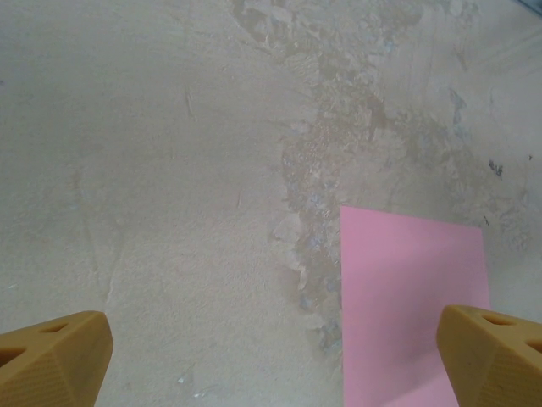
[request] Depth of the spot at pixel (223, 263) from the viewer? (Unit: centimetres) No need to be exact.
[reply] 19cm
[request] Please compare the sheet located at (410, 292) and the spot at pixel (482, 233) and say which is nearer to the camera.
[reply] the sheet located at (410, 292)
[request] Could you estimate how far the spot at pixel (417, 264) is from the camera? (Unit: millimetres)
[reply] 278mm
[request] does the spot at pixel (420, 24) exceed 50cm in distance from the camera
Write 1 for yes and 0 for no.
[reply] 0
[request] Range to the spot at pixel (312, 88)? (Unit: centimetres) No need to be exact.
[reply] 25cm
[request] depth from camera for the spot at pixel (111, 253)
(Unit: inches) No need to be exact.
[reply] 6in
